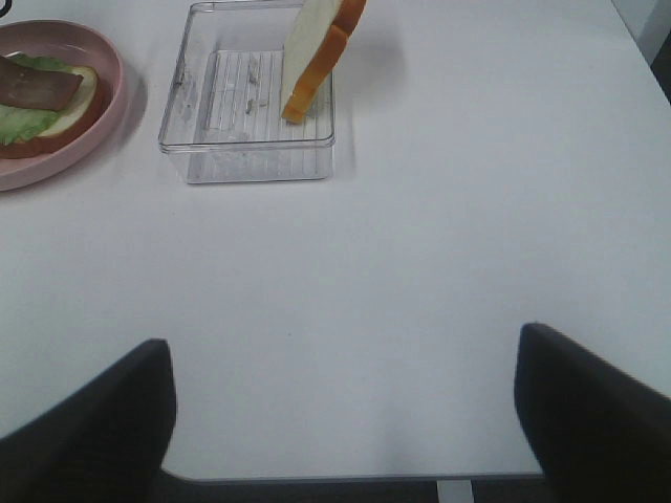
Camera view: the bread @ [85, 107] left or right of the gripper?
left
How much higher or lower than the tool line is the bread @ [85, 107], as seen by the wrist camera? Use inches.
0.4 up
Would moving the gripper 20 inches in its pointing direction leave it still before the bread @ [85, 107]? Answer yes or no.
No.
